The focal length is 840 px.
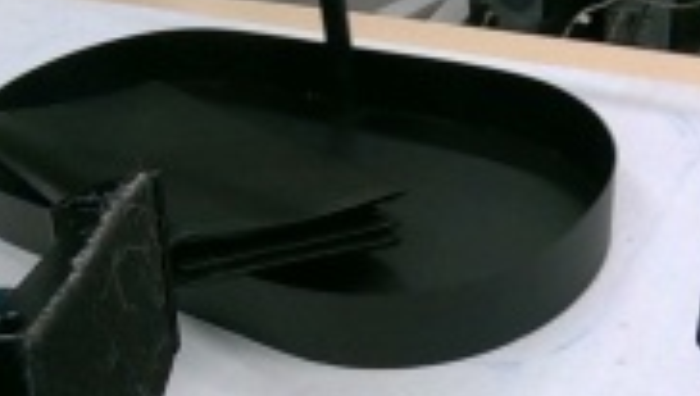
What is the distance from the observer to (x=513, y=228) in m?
0.305

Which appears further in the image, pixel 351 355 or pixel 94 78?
pixel 94 78

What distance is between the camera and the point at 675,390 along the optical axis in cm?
23.2

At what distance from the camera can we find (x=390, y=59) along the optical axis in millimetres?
379

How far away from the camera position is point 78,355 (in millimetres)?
80

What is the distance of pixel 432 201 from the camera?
328 millimetres

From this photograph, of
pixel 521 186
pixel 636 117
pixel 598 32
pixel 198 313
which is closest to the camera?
pixel 198 313

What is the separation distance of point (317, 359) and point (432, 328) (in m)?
0.040

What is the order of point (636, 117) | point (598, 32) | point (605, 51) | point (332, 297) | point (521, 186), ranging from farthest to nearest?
1. point (598, 32)
2. point (605, 51)
3. point (636, 117)
4. point (521, 186)
5. point (332, 297)

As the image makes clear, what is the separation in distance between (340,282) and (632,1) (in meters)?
1.528

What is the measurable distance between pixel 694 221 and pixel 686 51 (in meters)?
1.633

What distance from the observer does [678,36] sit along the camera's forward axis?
5.623ft

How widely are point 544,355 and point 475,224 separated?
0.234 ft

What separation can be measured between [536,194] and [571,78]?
0.104 m

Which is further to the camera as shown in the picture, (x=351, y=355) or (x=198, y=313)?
(x=198, y=313)

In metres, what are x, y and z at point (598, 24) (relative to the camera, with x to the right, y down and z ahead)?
(0.506, -0.350, 1.723)

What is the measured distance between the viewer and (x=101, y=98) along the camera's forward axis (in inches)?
17.36

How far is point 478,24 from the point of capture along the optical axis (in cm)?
168.2

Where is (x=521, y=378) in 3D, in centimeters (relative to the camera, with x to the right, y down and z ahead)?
(5.1, 5.4, 24.5)

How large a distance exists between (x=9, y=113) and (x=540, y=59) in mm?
276

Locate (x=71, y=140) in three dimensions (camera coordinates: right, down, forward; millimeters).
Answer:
(-114, -23, 349)

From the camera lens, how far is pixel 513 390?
0.792 feet

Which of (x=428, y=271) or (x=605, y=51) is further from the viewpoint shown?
(x=605, y=51)
